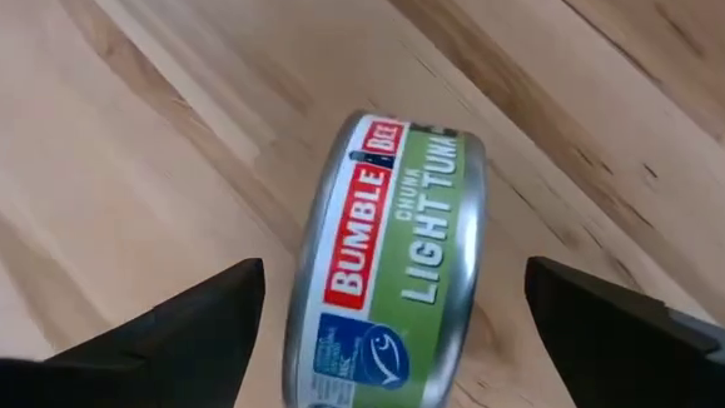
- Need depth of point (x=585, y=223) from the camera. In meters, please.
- 0.149 m
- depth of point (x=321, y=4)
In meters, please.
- 0.165 m
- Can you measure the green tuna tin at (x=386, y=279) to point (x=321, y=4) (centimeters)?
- 13.1 cm
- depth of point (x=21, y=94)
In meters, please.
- 0.186 m
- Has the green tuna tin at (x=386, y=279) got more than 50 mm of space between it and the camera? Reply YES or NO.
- YES
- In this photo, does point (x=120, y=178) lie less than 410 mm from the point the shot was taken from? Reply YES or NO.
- YES
